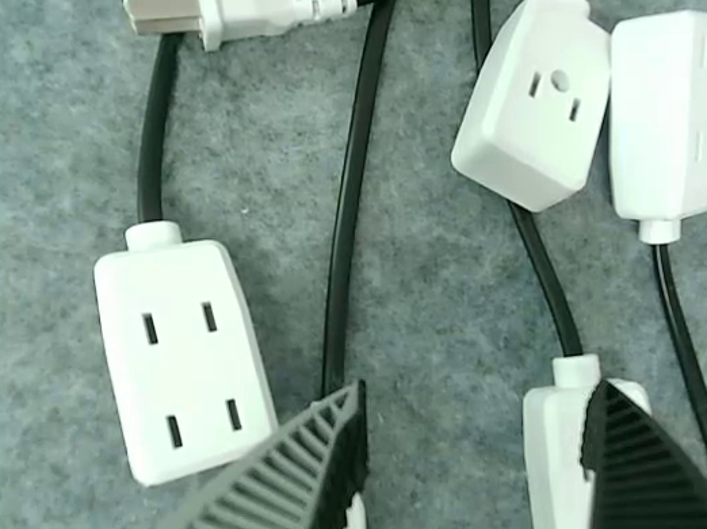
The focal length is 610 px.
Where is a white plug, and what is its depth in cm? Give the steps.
Pixel: (179, 338)
Edges: (155, 222), (208, 467)
Size in the image = √((208 - 155)² + (467 - 222)²) = 251 px
Physical size ≈ 5.5 cm
Distance = focal length · physical size / size in the image = 610 · 5.5 / 251 = 13.4 cm
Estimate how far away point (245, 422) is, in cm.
13.0
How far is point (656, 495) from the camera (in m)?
0.093
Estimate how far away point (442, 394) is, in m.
0.164
